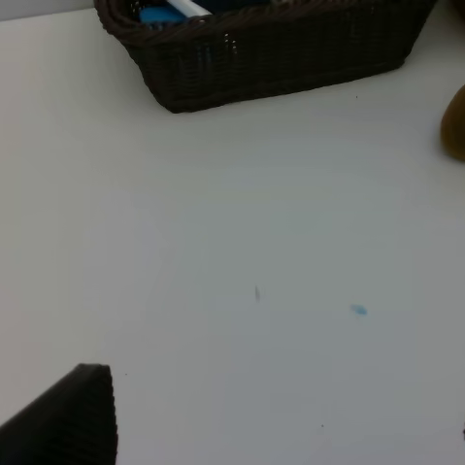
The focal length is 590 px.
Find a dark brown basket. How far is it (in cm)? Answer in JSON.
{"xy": [204, 62], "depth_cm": 47.2}
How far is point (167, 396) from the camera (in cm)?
36.7
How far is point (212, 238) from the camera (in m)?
0.442
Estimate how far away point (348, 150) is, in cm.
50.2
